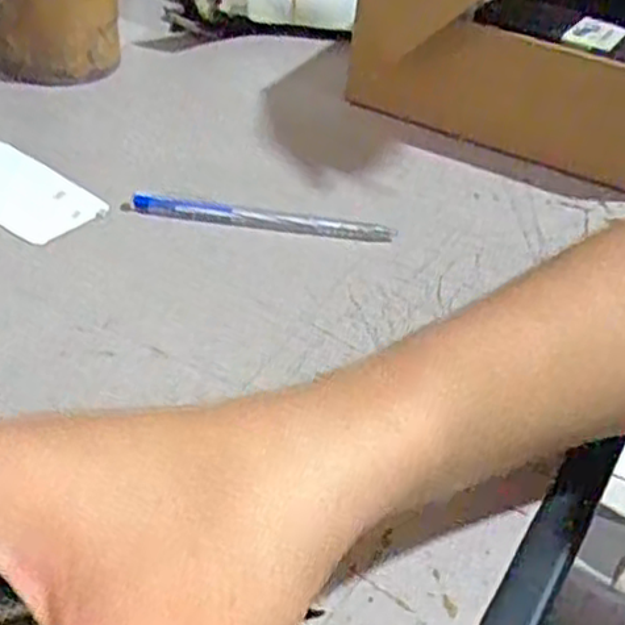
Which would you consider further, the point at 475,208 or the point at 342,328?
the point at 475,208

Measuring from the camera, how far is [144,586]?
0.161 metres

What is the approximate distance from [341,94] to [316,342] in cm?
24.2

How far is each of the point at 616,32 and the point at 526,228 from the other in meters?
0.176

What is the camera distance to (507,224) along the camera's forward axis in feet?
1.608

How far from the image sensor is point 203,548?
0.166 m

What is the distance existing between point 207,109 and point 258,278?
6.72 inches

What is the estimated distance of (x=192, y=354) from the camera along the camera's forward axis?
0.366 meters

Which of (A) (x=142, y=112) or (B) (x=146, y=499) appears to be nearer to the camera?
(B) (x=146, y=499)

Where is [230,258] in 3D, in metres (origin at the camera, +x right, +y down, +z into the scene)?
(-0.041, -0.027, 0.424)

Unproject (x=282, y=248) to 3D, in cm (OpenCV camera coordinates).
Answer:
(-1.6, -3.3, 43.8)

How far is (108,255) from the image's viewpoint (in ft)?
1.358

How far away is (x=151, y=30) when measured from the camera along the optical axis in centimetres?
63.6

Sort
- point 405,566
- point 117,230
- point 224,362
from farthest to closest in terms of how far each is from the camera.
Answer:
point 117,230 → point 224,362 → point 405,566

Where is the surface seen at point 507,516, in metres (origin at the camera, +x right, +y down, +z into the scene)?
(0.074, 0.078, 0.318)

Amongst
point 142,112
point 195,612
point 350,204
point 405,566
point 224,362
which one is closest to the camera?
point 195,612

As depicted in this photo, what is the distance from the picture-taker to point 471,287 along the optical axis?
0.433 metres

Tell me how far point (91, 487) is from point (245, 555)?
0.114 feet

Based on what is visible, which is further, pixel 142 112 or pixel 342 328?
pixel 142 112

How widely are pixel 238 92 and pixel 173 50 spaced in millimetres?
89

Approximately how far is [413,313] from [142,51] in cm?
31.7

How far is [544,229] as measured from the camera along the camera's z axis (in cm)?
48.8

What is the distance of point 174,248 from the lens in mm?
424
